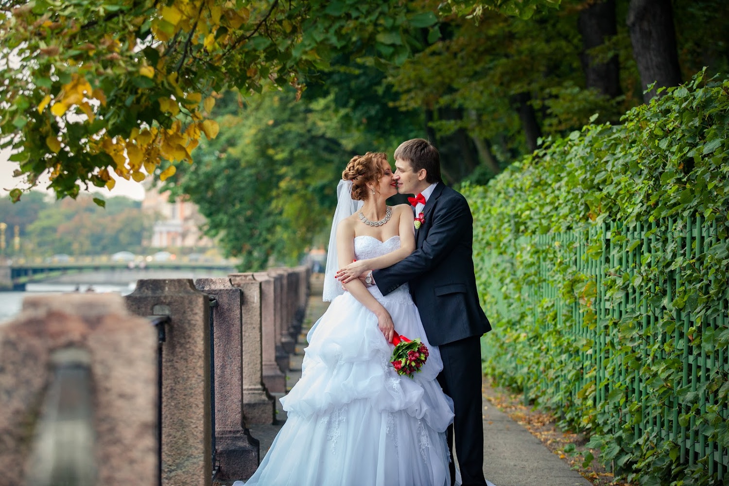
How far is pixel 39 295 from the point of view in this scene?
2.43m

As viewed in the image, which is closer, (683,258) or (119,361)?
(119,361)

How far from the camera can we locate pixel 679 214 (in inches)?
175

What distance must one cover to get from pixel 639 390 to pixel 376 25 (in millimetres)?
3287

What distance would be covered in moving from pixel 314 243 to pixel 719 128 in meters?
46.7

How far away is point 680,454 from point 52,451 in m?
3.87

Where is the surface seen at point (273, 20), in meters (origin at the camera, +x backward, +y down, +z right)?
(-4.65, -1.46, -0.59)

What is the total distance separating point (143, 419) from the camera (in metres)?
2.51

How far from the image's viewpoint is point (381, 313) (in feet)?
15.8

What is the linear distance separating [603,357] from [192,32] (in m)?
4.18

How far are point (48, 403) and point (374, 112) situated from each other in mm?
18559

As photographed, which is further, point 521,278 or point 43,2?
point 521,278

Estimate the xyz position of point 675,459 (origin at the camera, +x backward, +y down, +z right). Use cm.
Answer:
(-460, 140, 202)

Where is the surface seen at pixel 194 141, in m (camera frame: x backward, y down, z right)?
(-4.63, -0.66, -1.11)

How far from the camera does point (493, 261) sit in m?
10.5

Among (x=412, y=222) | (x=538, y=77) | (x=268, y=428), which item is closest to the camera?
(x=412, y=222)

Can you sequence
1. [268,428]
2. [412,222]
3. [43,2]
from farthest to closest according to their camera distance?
[268,428] > [412,222] > [43,2]

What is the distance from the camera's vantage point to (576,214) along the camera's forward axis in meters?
6.51

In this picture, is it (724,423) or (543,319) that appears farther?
(543,319)

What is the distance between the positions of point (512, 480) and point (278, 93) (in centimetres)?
2204

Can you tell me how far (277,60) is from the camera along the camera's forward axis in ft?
15.1

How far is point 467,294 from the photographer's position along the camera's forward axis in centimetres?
484

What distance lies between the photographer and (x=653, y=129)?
15.7ft
